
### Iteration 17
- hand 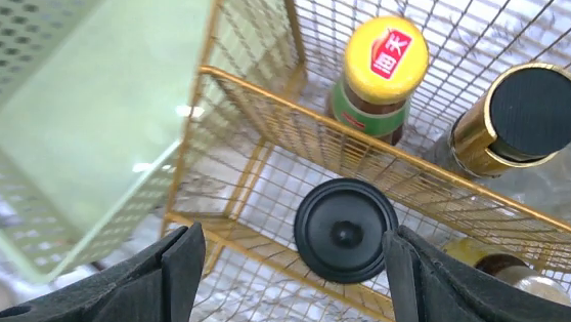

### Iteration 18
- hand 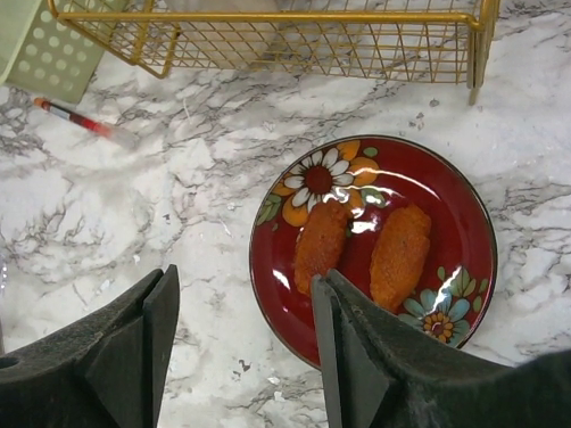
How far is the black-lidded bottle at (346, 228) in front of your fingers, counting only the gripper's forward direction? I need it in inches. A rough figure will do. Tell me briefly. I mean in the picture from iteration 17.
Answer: 1 inch along the approach axis.
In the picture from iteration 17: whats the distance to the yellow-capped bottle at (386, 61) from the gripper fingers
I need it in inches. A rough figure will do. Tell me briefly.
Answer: Roughly 3 inches.
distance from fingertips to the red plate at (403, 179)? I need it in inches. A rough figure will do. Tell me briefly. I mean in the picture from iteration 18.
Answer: I estimate 7 inches.
